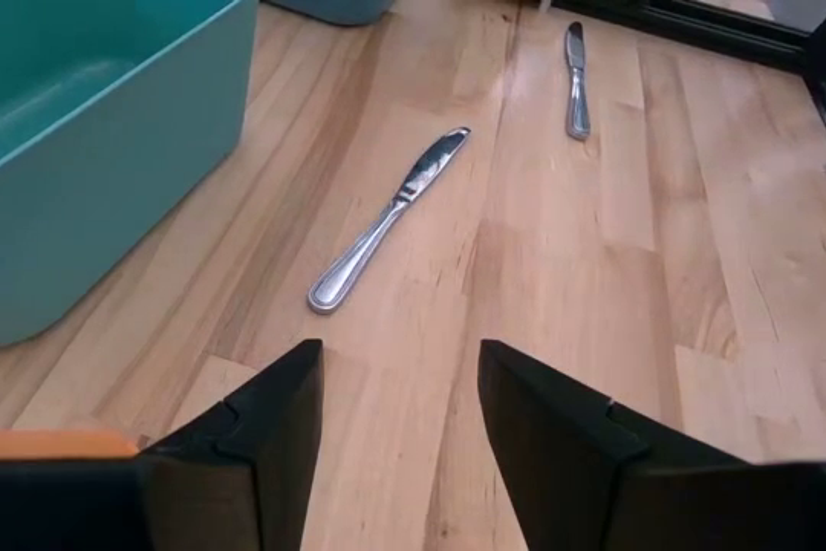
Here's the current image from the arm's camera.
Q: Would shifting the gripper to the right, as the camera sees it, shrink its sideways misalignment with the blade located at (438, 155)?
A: yes
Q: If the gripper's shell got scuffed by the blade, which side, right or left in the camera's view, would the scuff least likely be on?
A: left
